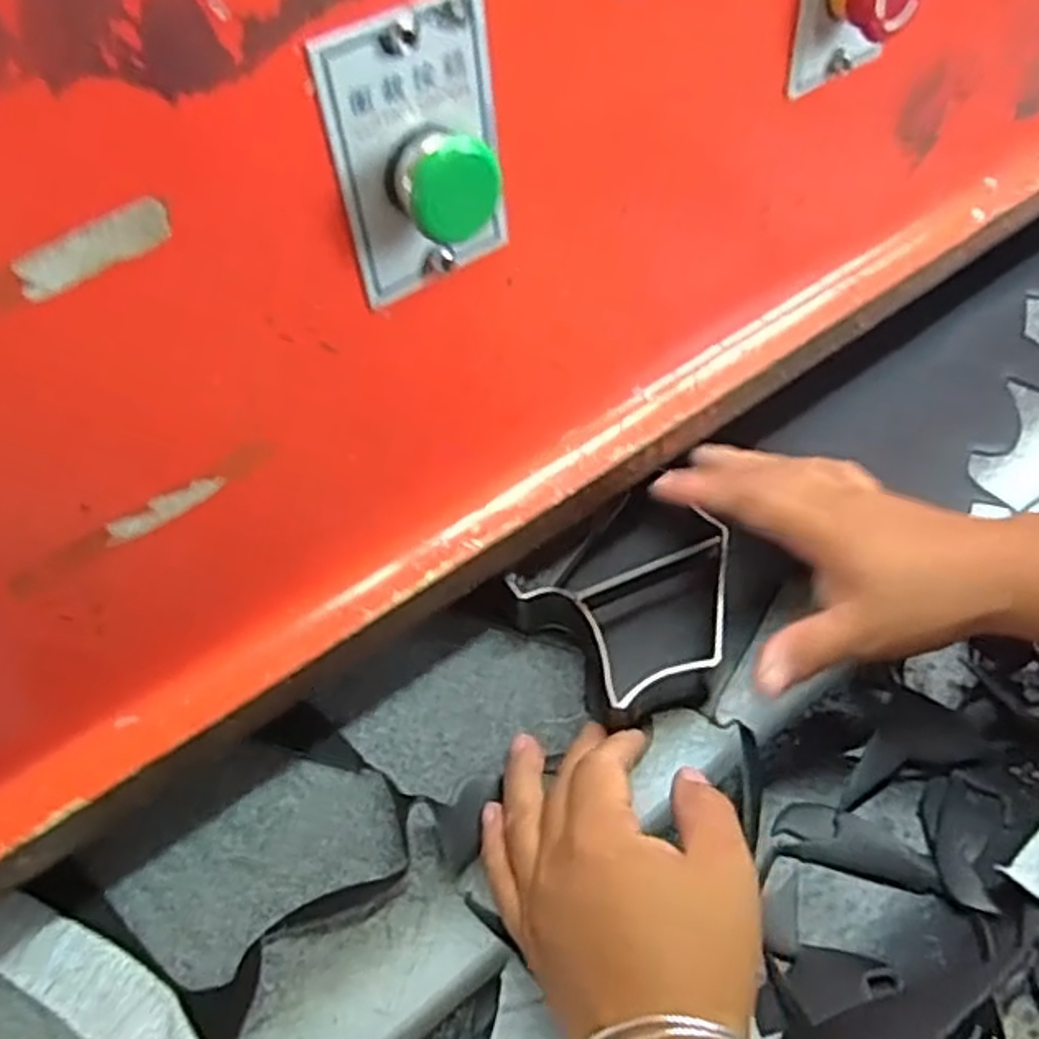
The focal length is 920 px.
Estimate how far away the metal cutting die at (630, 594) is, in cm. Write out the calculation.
Edge pixels: (629, 492), (629, 726)
Physical span ≈ 11.3 cm
Span in the image = 726 - 492 = 234 px
Depth = focal length × physical span / span in the image = 920 × 11.3 / 234 = 44.4 cm
